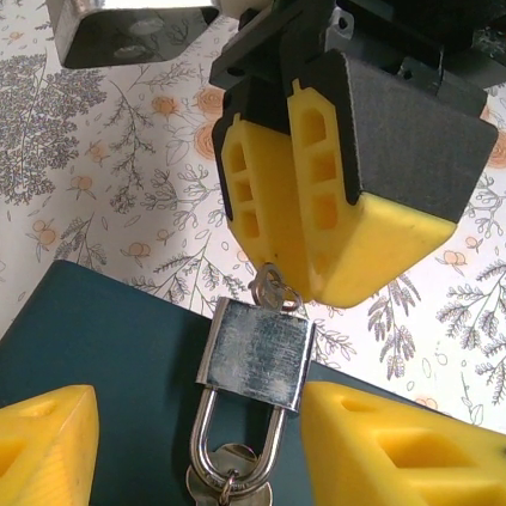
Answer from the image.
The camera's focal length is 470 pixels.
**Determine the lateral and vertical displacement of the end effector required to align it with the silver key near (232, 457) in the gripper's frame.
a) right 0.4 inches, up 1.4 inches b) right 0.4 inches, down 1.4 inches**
b

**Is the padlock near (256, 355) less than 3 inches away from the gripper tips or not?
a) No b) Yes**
b

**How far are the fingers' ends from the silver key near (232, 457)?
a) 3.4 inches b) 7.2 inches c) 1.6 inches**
c

